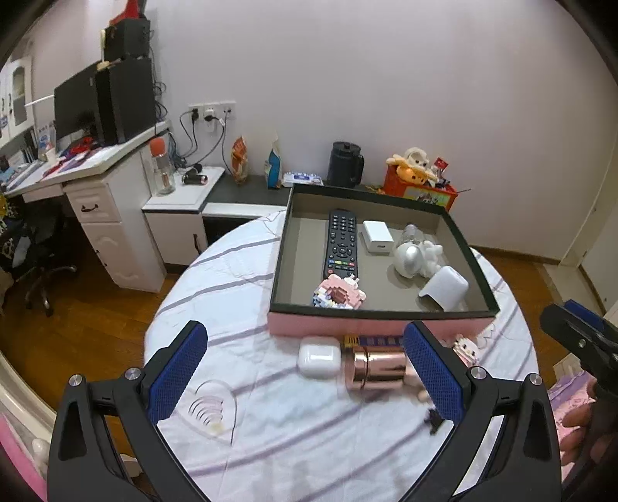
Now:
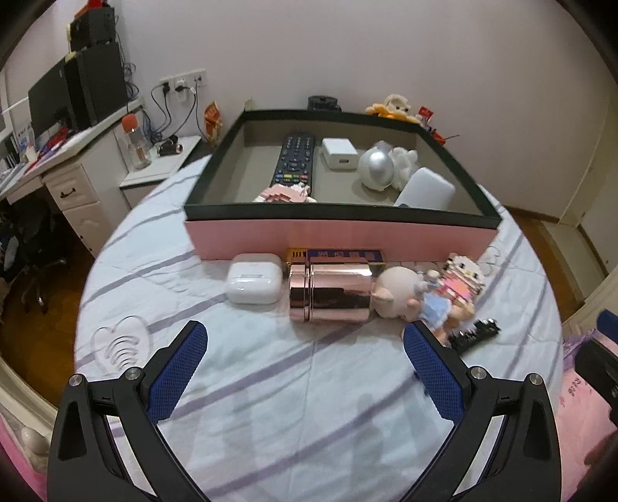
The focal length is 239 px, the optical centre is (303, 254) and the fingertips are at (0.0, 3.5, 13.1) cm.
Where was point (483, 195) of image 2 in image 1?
[489, 288]
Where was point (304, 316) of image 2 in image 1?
[360, 386]
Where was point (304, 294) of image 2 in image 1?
[363, 374]
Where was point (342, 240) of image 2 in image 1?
[384, 330]
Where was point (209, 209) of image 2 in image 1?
[289, 307]
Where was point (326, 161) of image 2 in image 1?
[365, 243]
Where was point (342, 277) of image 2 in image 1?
[388, 364]
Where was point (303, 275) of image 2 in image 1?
[363, 362]
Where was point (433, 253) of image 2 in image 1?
[446, 335]
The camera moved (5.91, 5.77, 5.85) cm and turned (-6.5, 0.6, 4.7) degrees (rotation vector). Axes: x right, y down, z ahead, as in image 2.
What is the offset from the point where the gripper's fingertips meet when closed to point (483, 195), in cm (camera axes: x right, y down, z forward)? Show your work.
Match in image 1: (489, 288)
Lens distortion: too large to triangulate
Depth: about 19.0 cm
Right of the camera: about 18.7 cm
Down from the camera: about -6.1 cm
From the fingertips = (right, down, depth) - fingertips = (18.7, -6.1, 19.0) - (0.0, 3.5, 13.1) = (18.7, -9.6, 5.9) cm
Between the fingers? no
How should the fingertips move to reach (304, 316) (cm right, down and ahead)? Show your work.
Match in image 1: (360, 386)
Lens distortion: too large to triangulate
Depth: about 14.7 cm
Right of the camera = (x - centre x) * depth / focal length = (304 - 303) * 14.7 / 239 = 0.1 cm
Down from the camera = (y - centre y) * depth / focal length = (316 - 254) * 14.7 / 239 = 3.8 cm
From the fingertips = (right, down, depth) - fingertips = (0.1, 3.8, 14.7) - (0.0, 3.5, 13.1) = (0.1, 0.3, 1.6) cm
Between the fingers? maybe
